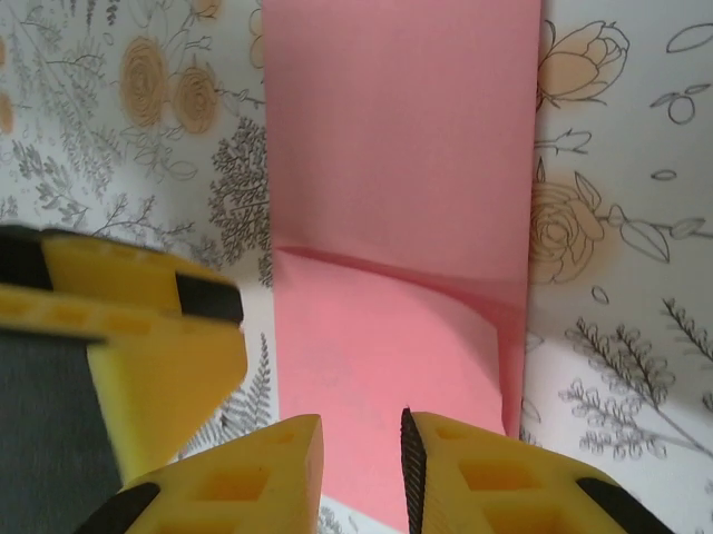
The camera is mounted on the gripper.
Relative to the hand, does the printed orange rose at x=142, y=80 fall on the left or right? Left.
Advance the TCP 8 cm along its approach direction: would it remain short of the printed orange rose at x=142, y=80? Yes.
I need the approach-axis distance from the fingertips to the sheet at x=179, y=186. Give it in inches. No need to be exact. About 5 in.
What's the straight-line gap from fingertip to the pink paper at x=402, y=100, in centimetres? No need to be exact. About 9 cm.
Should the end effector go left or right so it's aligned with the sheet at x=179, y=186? Left.
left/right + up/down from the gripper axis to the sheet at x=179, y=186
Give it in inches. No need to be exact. Left 3 in / up 1 in.
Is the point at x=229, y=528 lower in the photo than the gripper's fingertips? Yes.
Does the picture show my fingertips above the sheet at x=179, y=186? No.
